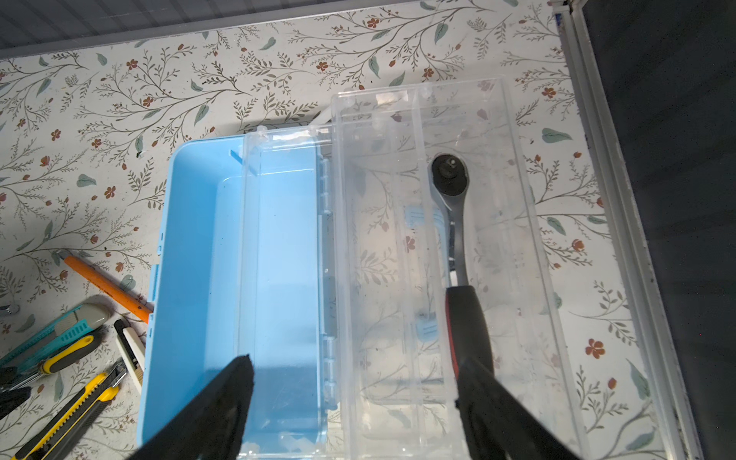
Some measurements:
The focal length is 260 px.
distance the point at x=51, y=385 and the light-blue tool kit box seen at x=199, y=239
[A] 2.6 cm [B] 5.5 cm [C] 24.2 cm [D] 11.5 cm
[C] 24.2 cm
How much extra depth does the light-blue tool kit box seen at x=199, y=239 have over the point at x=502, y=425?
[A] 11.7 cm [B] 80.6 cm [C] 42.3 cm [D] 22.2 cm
[D] 22.2 cm
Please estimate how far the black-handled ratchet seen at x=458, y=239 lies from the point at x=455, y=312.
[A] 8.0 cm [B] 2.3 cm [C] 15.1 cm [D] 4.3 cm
[D] 4.3 cm
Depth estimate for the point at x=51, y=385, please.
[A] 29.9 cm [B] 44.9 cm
[A] 29.9 cm
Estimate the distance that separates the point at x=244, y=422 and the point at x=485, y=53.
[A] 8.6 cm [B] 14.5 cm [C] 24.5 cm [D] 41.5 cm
[D] 41.5 cm
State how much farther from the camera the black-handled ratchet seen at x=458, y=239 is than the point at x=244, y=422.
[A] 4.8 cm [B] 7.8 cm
[B] 7.8 cm
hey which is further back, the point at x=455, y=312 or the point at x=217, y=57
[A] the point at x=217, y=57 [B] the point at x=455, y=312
[A] the point at x=217, y=57
